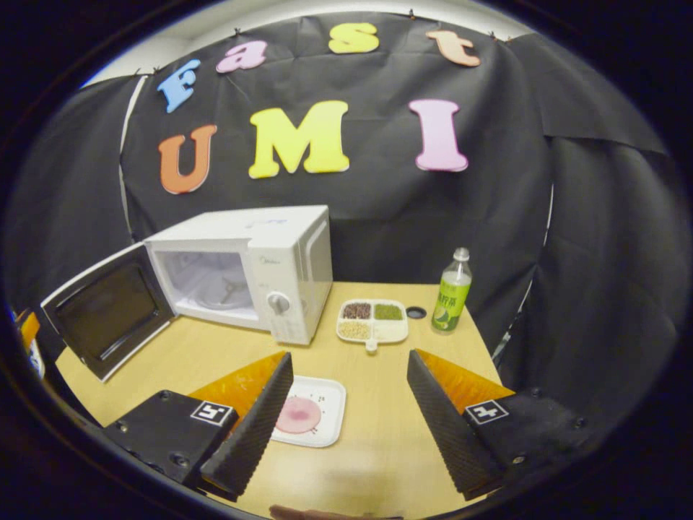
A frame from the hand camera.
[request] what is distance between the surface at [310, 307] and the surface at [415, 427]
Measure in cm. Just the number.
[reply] 31.6
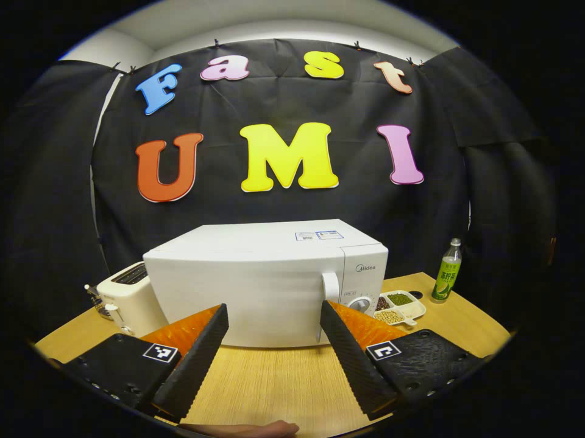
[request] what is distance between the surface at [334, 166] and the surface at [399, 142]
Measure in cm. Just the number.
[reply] 30.8
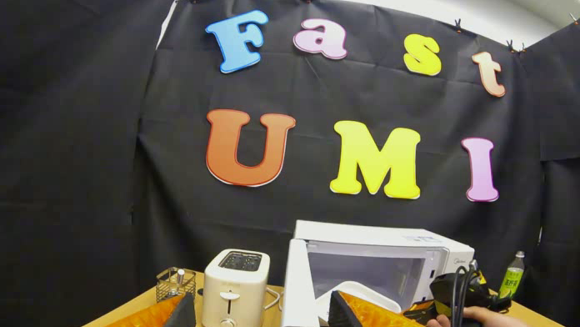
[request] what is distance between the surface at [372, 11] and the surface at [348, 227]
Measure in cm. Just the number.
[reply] 103.1
